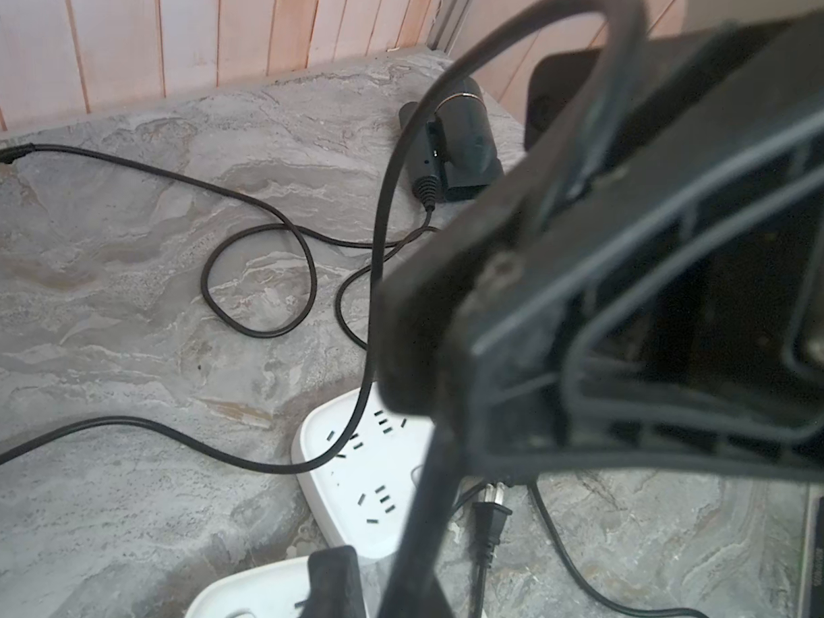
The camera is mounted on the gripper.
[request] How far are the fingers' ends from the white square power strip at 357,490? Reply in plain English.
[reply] The gap between the jaw tips and the white square power strip at 357,490 is about 19.0 cm.
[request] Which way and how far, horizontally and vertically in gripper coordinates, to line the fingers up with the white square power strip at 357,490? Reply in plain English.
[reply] To center the white square power strip at 357,490 on the tool axis, the gripper moves 1.1 cm to the left and 12.5 cm down.
